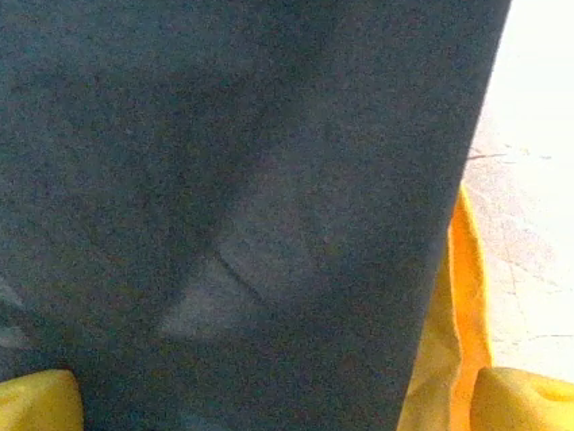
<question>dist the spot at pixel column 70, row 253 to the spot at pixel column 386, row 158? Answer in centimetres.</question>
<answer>6.4 cm</answer>
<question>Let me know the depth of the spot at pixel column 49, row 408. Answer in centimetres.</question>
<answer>8.2 cm</answer>
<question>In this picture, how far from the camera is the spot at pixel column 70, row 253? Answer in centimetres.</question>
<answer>10.3 cm</answer>
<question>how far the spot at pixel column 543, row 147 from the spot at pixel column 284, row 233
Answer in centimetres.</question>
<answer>6.2 cm</answer>
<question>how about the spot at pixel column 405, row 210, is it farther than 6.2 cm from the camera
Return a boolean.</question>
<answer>true</answer>
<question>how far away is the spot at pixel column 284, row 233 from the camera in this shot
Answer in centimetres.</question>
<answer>10.1 cm</answer>
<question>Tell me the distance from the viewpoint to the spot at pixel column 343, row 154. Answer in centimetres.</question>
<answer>10.0 cm</answer>
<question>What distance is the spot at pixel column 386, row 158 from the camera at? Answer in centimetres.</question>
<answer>10.0 cm</answer>
